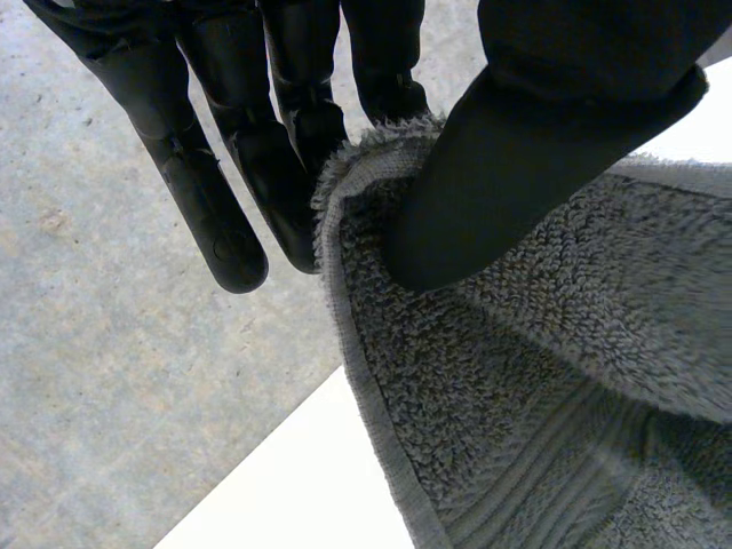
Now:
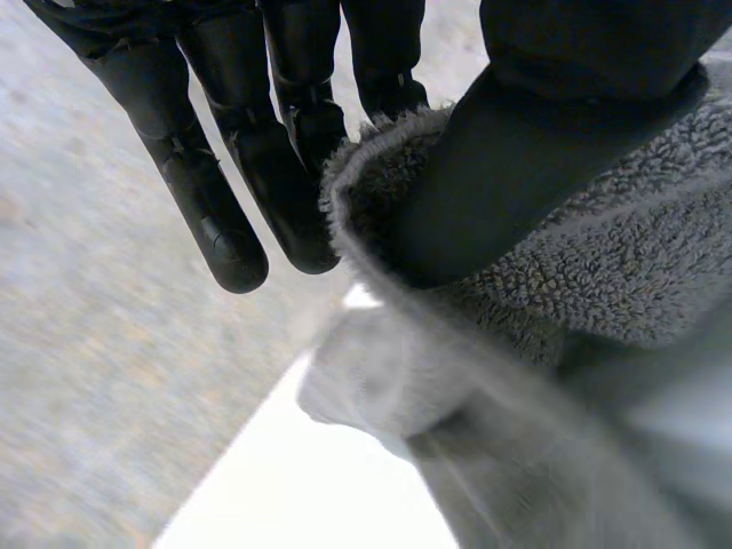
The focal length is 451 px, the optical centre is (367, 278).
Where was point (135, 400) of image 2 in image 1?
[139, 422]
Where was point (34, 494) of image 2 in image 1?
[25, 502]
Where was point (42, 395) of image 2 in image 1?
[53, 404]
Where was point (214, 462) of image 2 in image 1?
[203, 494]
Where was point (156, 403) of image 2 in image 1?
[158, 427]
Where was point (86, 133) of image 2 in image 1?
[142, 163]
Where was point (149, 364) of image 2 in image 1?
[159, 388]
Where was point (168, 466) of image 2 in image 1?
[159, 491]
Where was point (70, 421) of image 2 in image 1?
[74, 434]
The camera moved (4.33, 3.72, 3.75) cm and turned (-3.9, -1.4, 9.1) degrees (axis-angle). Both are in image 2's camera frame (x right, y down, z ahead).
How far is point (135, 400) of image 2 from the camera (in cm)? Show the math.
In image 1: (139, 422)
Lens distortion: small
Corrected for the turn = (139, 422) rotated by (3.9, 1.4, -9.1) degrees = (180, 420)
Shift in x = 180 - 135 = 45 px
Pixels from centre = 180 - 367 = -187 px
Depth = (focal length × move right - pixels from centre × move ahead) / shift = (451 × 4.33 - (-187) × 3.75) / 45 = (1952.83 - (-701.25)) / 45 = 2654.08 / 45 = 59.0 cm
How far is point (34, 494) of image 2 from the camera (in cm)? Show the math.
In image 1: (25, 502)
Lens distortion: small
Corrected for the turn = (25, 502) rotated by (3.9, 1.4, -9.1) degrees = (88, 509)
Shift in x = 88 - 34 = 54 px
Pixels from centre = 88 - 367 = -279 px
Depth = (focal length × move right - pixels from centre × move ahead) / shift = (451 × 4.33 - (-279) × 3.75) / 54 = (1952.83 - (-1046.25)) / 54 = 2999.08 / 54 = 55.5 cm
